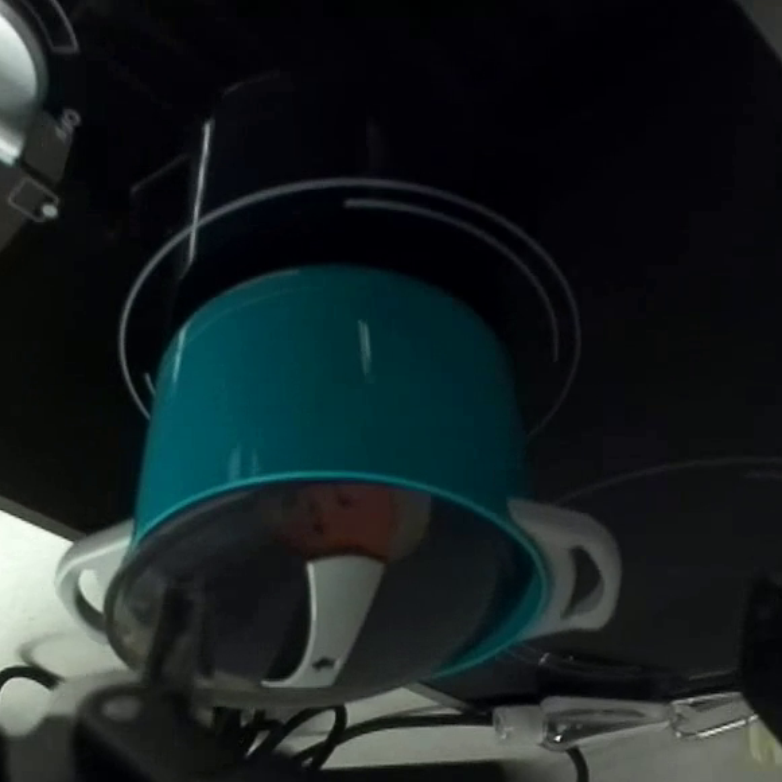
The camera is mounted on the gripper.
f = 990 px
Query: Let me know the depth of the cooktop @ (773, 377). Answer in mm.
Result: The cooktop @ (773, 377) lies at roughly 308 millimetres from the camera.
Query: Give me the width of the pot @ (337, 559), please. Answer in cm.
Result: The estimated width of the pot @ (337, 559) is 12.6 centimetres.
